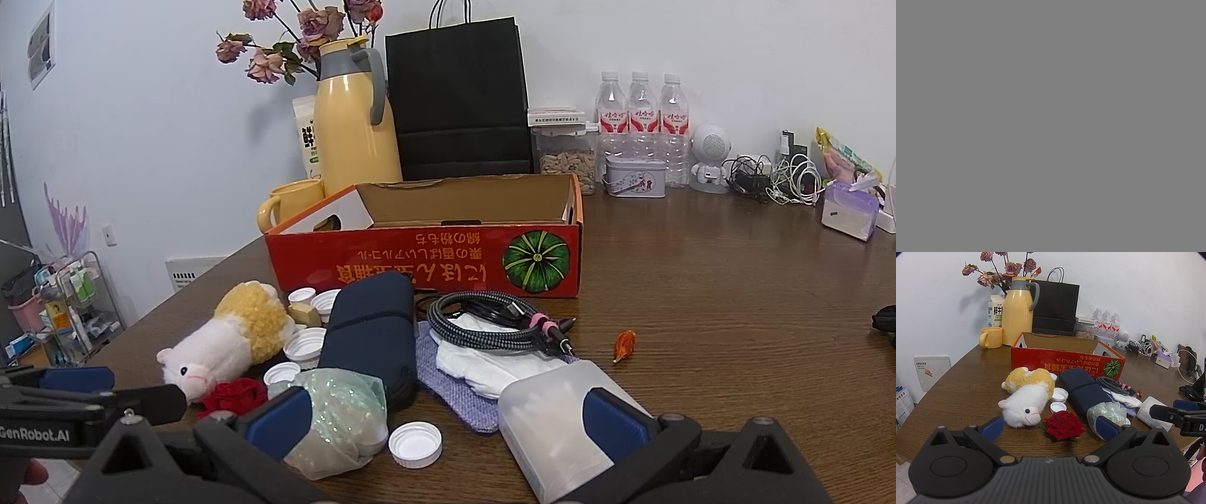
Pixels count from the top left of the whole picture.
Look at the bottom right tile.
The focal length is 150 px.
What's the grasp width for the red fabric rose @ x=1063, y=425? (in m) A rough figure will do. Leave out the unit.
0.05
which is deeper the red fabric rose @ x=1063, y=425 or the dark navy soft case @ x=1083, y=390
dark navy soft case
